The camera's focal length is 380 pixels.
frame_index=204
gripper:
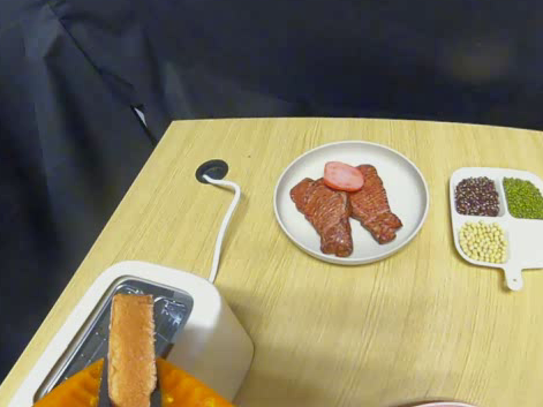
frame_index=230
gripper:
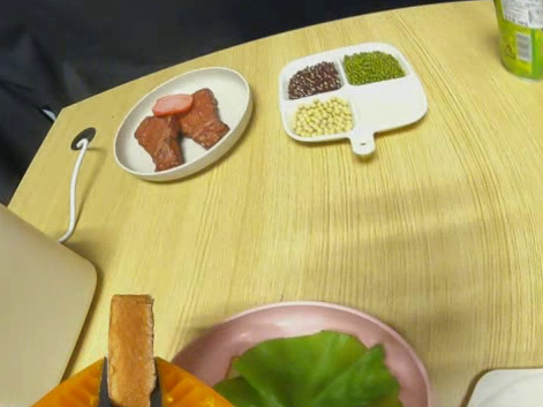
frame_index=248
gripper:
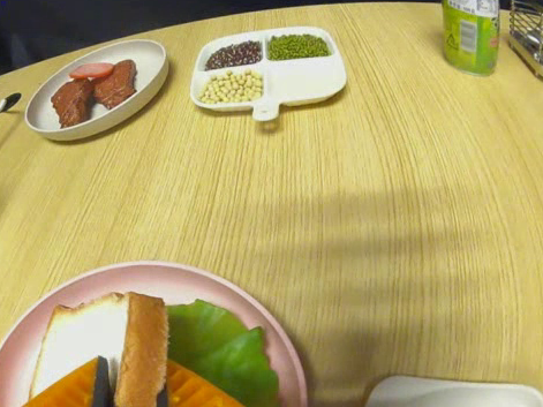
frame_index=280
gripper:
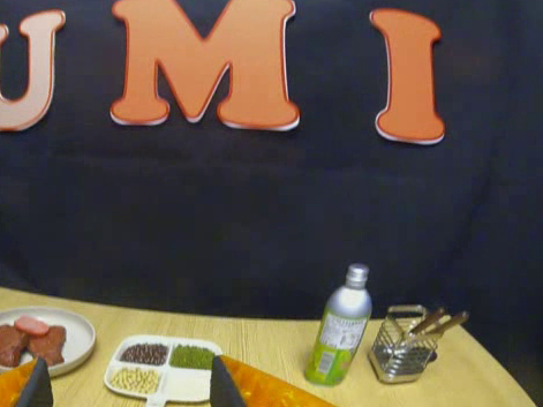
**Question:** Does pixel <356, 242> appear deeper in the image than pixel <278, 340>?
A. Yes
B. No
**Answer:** A

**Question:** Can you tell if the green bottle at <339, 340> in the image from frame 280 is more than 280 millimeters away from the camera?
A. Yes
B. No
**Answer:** A

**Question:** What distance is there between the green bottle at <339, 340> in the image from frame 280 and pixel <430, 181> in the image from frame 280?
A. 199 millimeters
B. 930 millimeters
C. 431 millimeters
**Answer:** C

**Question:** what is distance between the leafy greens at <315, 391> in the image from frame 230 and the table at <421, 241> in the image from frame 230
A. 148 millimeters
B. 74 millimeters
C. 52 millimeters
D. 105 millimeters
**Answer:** A

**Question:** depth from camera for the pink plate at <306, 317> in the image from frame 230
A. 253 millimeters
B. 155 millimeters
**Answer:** A

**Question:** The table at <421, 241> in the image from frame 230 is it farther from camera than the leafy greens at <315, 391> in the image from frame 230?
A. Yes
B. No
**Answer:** A

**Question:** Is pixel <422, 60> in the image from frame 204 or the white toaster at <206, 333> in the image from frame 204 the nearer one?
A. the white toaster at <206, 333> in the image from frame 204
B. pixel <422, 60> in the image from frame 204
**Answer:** A

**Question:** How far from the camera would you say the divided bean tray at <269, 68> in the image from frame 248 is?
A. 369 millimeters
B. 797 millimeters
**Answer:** A

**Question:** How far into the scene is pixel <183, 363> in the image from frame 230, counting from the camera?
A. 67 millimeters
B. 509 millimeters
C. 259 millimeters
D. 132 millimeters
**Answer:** C

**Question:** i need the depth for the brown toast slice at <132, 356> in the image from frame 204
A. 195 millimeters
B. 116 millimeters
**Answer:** B

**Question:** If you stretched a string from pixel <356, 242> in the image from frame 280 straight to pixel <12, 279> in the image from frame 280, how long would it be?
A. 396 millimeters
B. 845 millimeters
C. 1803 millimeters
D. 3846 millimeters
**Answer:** B

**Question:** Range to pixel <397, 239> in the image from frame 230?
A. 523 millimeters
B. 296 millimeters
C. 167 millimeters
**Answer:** B

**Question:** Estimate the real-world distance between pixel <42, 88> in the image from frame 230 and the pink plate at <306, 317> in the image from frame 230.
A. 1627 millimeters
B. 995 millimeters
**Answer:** B

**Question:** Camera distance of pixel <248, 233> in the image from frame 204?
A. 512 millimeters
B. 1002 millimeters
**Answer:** A

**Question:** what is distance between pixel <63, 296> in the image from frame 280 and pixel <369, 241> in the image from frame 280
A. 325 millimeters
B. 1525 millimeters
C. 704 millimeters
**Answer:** C

